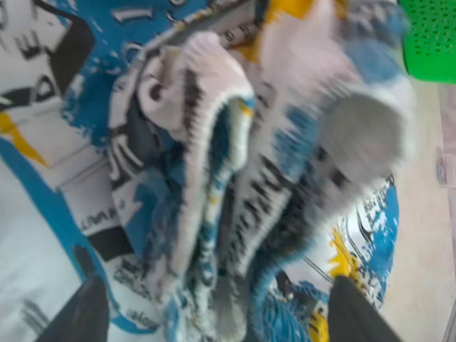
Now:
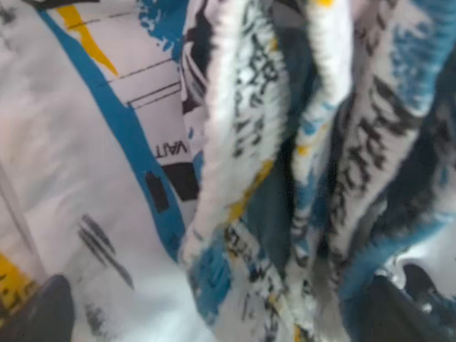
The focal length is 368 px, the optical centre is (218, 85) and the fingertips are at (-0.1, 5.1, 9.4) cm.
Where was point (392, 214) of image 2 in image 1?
[278, 239]
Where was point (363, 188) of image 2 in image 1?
[256, 227]
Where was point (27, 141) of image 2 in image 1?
out of view
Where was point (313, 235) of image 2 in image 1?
[215, 260]
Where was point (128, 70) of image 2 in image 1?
[55, 160]
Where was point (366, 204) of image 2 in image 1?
[260, 238]
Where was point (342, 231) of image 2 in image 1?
[243, 259]
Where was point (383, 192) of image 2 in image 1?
[271, 229]
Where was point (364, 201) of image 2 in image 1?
[258, 236]
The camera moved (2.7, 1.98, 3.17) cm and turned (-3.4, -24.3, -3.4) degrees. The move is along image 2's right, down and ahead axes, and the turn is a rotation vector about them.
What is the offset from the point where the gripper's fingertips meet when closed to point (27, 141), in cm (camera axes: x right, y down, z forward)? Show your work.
In image 1: out of view, so can't triangulate
Depth ≈ 10.3 cm
Right of the camera = (x - centre x) × depth / focal length = (27 - 218) × 10.3 / 368 = -5.3 cm
Down from the camera = (y - centre y) × depth / focal length = (141 - 85) × 10.3 / 368 = 1.6 cm
From the fingertips = (right, down, depth) - fingertips = (-5.3, 1.6, 10.3) - (-0.1, 5.1, 9.4) = (-5.2, -3.5, 0.9) cm
Between the fingers? no
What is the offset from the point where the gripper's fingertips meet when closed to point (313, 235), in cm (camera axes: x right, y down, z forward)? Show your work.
In image 1: (215, 260)
Lens distortion: small
Without the rotation = (215, 260) rotated by (3.4, 24.3, 3.4) degrees = (367, 252)
Disparity in x = 367 - 313 = 54 px
Pixels from centre = 367 - 218 = 149 px
Depth = (focal length × move right - pixels from centre × move ahead) / disparity = (368 × 2.7 - 149 × 3.17) / 54 = (993.6 - 472.33) / 54 = 521.27 / 54 = 9.7 cm
Right of the camera ≈ 2.5 cm
Down from the camera ≈ 3.7 cm
From the fingertips = (right, down, depth) - fingertips = (2.5, 3.7, 9.7) - (-0.1, 5.1, 9.4) = (2.6, -1.4, 0.3) cm
Between the fingers? maybe
